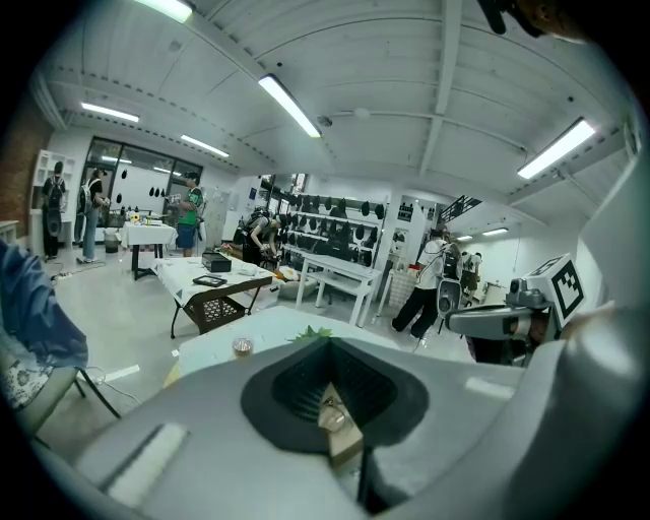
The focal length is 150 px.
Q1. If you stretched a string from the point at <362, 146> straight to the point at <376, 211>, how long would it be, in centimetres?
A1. roughly 125 centimetres

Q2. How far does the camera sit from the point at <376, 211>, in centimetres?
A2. Around 241 centimetres.

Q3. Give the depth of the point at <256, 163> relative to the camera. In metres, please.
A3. It's roughly 3.59 metres from the lens.

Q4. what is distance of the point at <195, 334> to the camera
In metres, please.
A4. Looks like 1.05 metres.

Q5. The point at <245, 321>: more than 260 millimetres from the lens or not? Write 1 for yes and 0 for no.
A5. 1

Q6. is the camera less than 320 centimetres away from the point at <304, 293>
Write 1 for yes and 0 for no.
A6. 1

